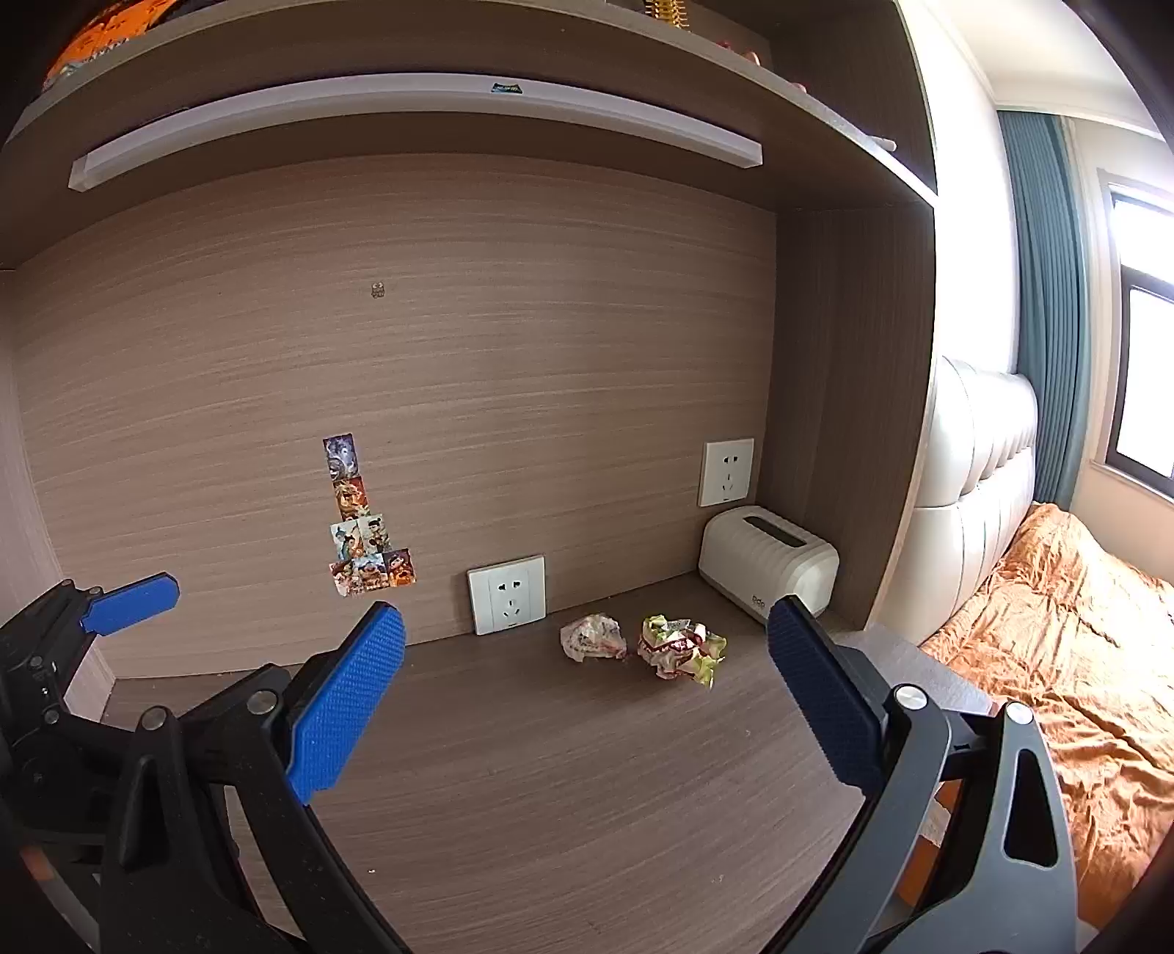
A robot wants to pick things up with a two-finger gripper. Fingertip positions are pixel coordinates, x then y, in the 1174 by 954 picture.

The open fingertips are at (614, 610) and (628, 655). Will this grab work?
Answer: No

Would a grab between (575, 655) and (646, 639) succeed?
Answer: No

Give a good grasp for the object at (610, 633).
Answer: [[548, 653], [624, 632]]

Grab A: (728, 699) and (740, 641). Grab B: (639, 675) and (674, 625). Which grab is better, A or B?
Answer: B

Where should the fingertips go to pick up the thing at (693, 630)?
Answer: [[635, 644], [723, 659]]

